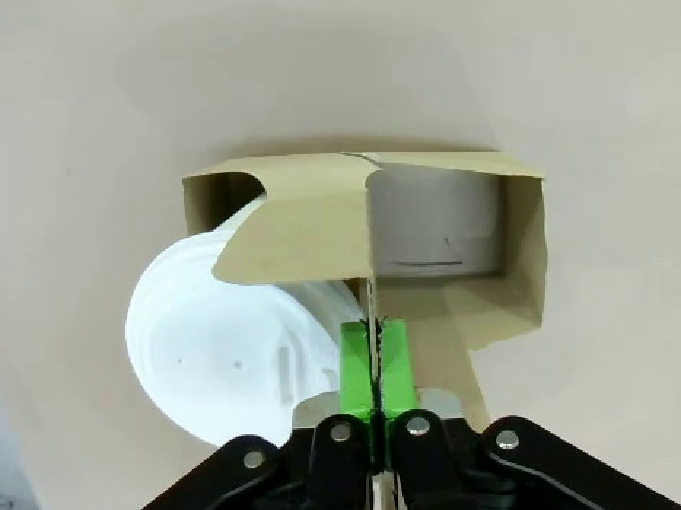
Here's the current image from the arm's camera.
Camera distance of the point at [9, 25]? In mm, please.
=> 315
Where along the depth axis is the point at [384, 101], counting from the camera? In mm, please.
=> 324
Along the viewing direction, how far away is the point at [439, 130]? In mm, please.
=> 327
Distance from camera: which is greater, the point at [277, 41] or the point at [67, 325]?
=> point at [67, 325]
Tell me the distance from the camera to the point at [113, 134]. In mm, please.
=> 335
